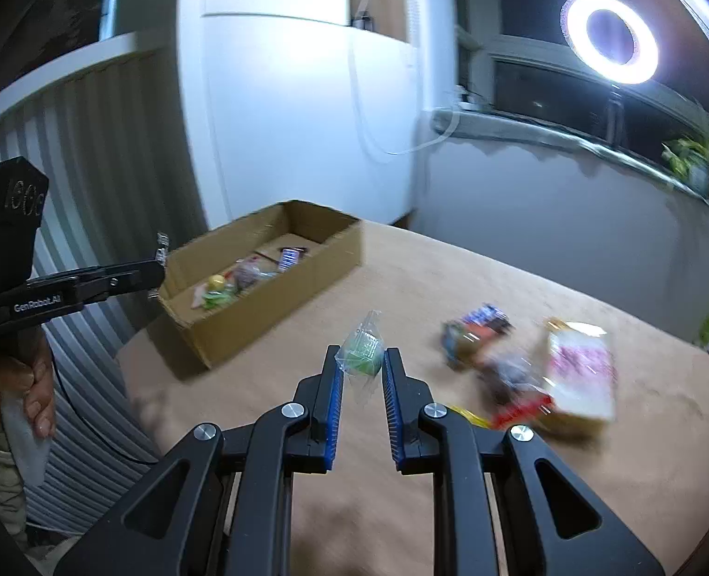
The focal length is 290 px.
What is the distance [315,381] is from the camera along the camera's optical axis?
96mm

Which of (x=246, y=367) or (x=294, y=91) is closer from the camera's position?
(x=246, y=367)

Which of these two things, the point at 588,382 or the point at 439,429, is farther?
the point at 588,382

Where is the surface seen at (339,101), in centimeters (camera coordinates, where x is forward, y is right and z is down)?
(47.3, -3.1, -36.4)

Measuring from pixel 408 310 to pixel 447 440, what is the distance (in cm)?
25.6

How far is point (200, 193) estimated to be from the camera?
1.094ft

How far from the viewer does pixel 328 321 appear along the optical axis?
0.309 m

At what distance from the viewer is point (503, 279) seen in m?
0.354

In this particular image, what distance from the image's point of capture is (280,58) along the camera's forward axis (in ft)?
1.097

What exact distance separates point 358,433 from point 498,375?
120mm

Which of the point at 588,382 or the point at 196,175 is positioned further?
the point at 196,175

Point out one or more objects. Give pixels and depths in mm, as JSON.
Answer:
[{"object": "green sweet", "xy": [363, 357], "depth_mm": 107}, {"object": "pink-and-white bag", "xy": [581, 375], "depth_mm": 183}, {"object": "tan table", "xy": [315, 500], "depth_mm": 160}]

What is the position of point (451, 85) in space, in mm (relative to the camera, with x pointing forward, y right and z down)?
(792, 346, -726)

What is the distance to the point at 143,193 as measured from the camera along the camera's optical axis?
1.191 ft

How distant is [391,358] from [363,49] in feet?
2.080

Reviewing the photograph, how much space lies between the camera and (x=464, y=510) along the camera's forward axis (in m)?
0.042

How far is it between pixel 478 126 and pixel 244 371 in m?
0.775

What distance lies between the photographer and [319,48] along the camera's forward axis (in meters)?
0.376
